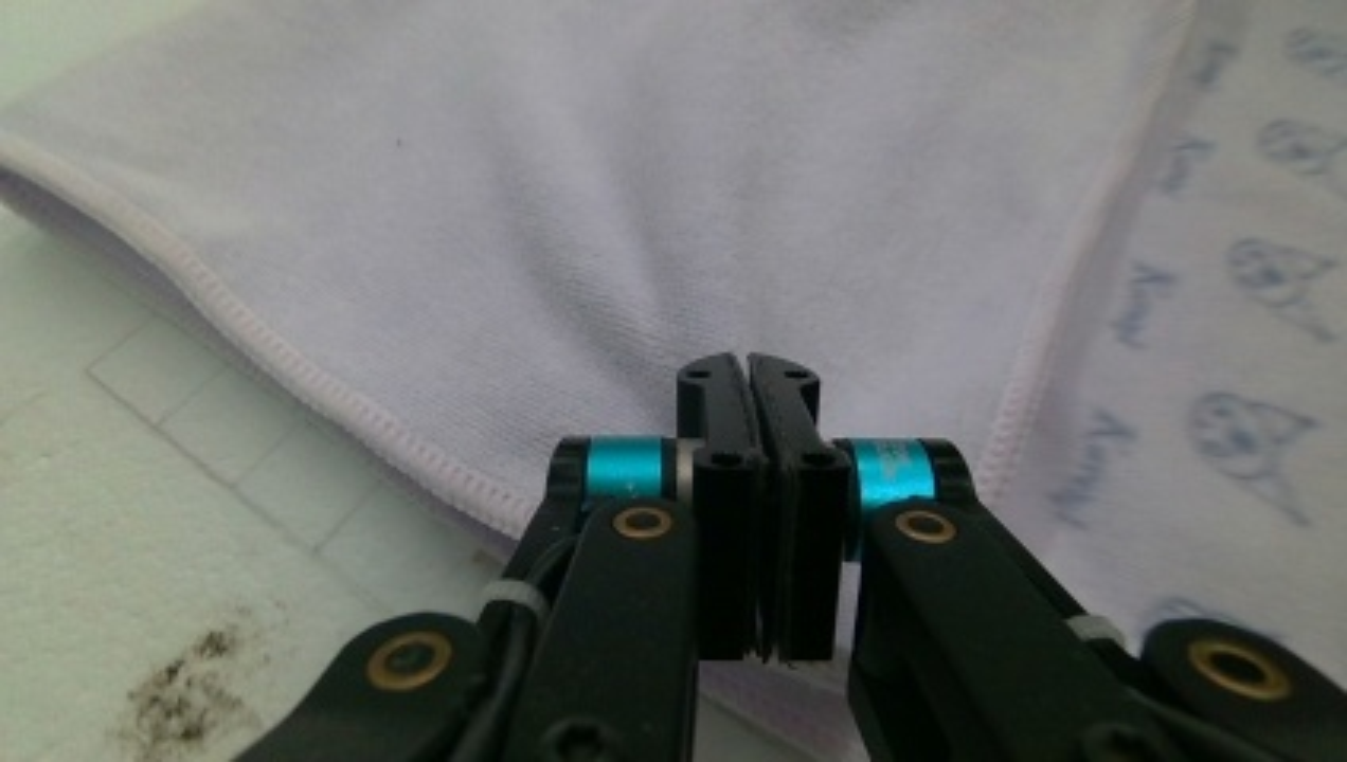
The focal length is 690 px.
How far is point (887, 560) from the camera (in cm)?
6.8
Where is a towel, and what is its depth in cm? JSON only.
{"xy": [484, 204], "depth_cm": 16.6}
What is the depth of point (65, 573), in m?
0.128
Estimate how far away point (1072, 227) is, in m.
0.176
